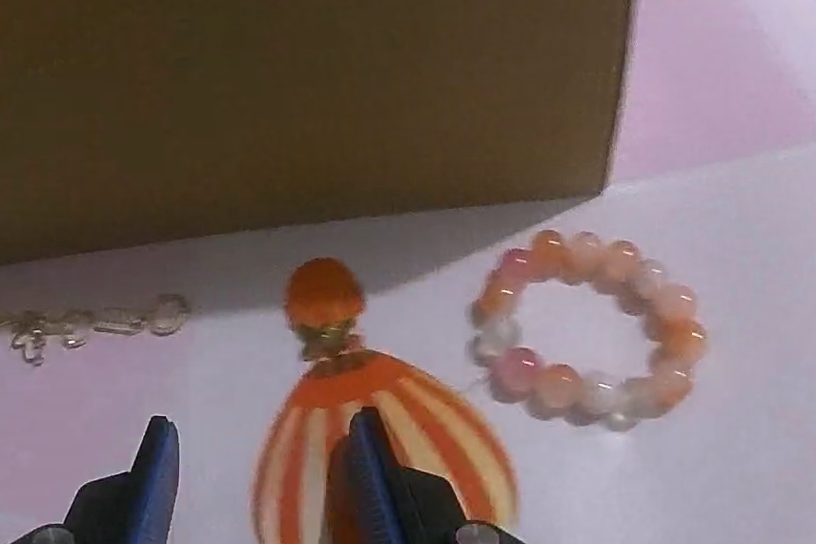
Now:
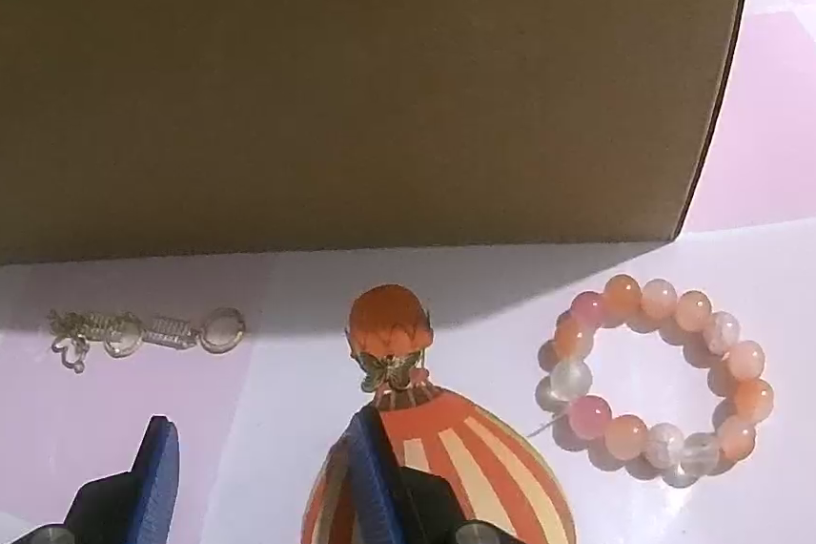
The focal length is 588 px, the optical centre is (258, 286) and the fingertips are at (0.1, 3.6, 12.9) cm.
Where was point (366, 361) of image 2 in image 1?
[303, 331]
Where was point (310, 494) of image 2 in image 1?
[257, 465]
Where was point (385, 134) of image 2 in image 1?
[299, 115]
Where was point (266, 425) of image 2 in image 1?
[212, 400]
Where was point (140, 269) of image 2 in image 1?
[89, 264]
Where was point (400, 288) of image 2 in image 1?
[332, 261]
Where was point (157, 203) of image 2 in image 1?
[97, 199]
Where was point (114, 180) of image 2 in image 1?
[55, 181]
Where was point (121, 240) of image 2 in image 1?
[68, 237]
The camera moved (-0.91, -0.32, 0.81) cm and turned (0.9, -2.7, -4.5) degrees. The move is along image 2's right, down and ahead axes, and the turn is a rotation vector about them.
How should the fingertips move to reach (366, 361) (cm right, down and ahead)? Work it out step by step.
In image 1: (303, 331)
Lens distortion: small
With the camera's turn undone = (303, 331) rotated by (-0.9, 2.7, 4.5) degrees = (327, 345)
Disparity in x = 327 - 366 = -39 px
Pixels from centre = 327 - 258 = 69 px
Depth = (focal length * move right - pixels from centre * move ahead) / disparity = (588 * (-0.91) - 69 * 0.81) / (-39) = (-535.08 - 55.89) / (-39) = -590.97 / (-39) = 15.2 cm
Right of the camera = (x - centre x) * depth / focal length = (366 - 258) * 15.2 / 588 = 2.8 cm
Down from the camera = (y - centre y) * depth / focal length = (361 - 286) * 15.2 / 588 = 1.9 cm
From the fingertips = (right, down, depth) - fingertips = (2.8, 1.9, 15.2) - (0.1, 3.6, 12.9) = (2.7, -1.7, 2.3) cm
Between the fingers? no
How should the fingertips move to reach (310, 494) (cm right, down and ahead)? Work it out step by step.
In image 1: (257, 465)
Lens distortion: too large to triangulate
Depth by eye ~ 12.9 cm
Right of the camera ~ 1.2 cm
Down from the camera ~ 4.8 cm
From the fingertips = (right, down, depth) - fingertips = (1.2, 4.8, 12.9) - (0.1, 3.6, 12.9) = (1.1, 1.2, 0.0) cm
Between the fingers? maybe
